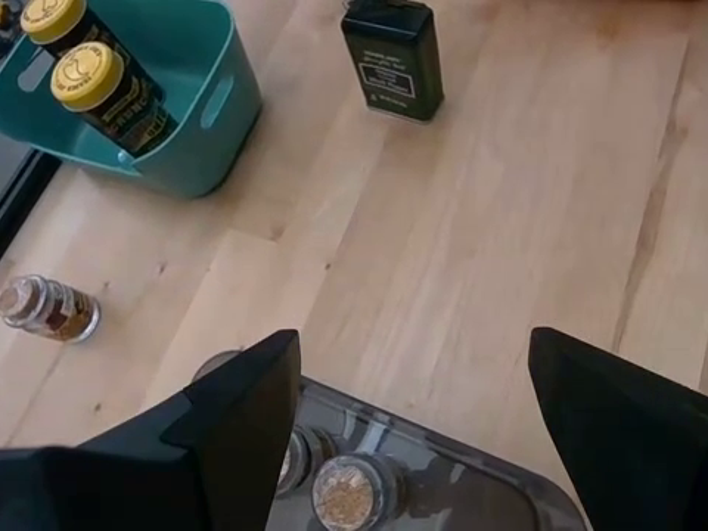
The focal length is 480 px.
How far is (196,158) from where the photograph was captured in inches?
13.85

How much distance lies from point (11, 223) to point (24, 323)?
15.1cm

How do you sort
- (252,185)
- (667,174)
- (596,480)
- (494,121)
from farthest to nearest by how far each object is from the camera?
(252,185), (494,121), (667,174), (596,480)

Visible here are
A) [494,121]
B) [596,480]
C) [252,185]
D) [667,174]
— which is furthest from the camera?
[252,185]

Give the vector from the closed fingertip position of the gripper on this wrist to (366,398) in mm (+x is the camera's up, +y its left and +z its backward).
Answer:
(-65, 4, -194)

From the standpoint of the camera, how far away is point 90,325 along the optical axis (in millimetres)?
373

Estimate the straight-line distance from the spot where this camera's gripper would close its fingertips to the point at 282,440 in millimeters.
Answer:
34

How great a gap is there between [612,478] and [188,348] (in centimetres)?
32.0

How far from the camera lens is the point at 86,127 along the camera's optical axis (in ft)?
1.49

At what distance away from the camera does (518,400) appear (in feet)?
0.92

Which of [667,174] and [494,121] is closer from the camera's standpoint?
[667,174]

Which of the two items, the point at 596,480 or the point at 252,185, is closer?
the point at 596,480

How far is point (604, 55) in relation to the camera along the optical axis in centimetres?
34.8

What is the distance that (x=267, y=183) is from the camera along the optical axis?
0.39 m

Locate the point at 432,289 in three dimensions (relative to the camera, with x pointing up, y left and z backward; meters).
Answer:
(-0.016, -0.053, -0.318)

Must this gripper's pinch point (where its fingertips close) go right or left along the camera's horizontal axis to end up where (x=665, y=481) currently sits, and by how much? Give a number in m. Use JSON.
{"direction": "right", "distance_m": 0.030}

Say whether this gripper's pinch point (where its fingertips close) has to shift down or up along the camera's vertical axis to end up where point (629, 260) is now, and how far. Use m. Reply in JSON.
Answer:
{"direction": "up", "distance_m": 0.023}

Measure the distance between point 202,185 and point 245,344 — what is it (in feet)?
0.43

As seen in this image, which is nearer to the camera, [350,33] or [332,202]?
[350,33]

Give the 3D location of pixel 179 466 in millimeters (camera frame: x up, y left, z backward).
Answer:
(-23, 20, -54)

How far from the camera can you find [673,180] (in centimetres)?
30.2

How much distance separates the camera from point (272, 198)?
378 mm

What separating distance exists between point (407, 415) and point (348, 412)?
3.7 cm

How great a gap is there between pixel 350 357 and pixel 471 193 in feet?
0.46

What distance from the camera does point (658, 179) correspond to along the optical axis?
12.00 inches

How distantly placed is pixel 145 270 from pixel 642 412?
38.1 centimetres

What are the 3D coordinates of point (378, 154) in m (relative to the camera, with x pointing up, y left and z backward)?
(0.086, -0.019, -0.368)
